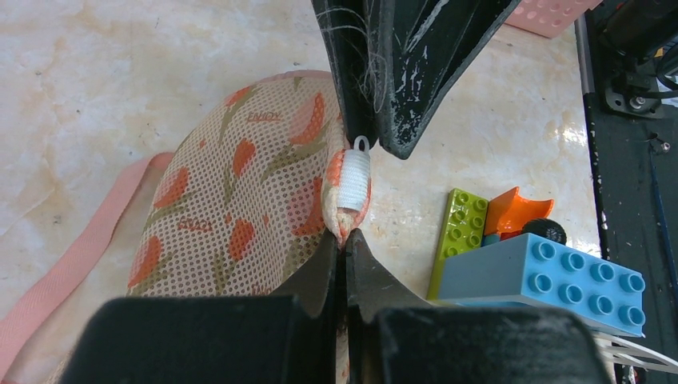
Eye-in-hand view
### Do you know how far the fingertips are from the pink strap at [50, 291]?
21.4 cm

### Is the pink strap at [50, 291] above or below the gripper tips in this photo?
below

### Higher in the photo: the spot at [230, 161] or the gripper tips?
the spot at [230, 161]

